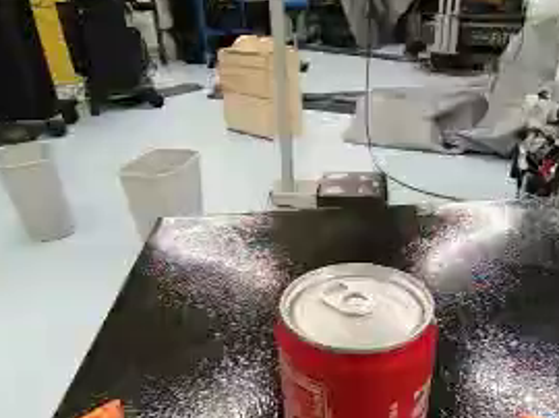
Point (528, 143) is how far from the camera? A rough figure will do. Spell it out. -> seven feet
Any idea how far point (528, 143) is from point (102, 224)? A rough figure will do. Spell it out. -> seven feet
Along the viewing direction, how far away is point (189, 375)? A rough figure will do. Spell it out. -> one foot
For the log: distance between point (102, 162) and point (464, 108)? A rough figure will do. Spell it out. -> eight feet
